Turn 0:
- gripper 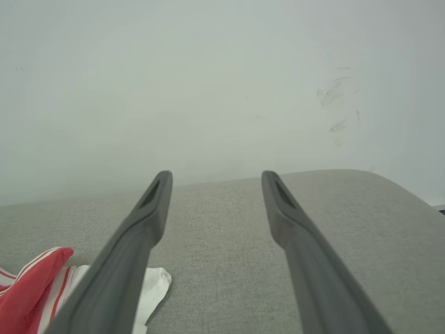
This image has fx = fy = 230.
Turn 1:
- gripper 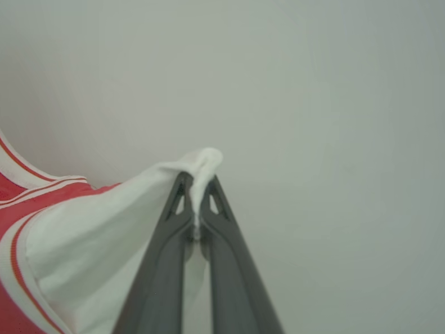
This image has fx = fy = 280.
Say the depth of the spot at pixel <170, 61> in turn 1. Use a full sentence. Judging by eye, the spot at pixel <170, 61> in turn 1 is 288 millimetres from the camera.
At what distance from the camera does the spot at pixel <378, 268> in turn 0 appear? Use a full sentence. Along the camera's viewing axis, the spot at pixel <378, 268> in turn 0 is 235 millimetres out.
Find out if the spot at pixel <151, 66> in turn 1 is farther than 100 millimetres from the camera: Yes
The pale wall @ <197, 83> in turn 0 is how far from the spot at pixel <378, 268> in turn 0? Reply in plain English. Straight-line distance, the spot at pixel <378, 268> in turn 0 to the pale wall @ <197, 83> in turn 0: 472 millimetres.
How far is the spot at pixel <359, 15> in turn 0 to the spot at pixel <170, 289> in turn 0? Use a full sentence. The 3D distance between the spot at pixel <359, 15> in turn 0 and the spot at pixel <170, 289> in turn 0 comes to 631 millimetres.
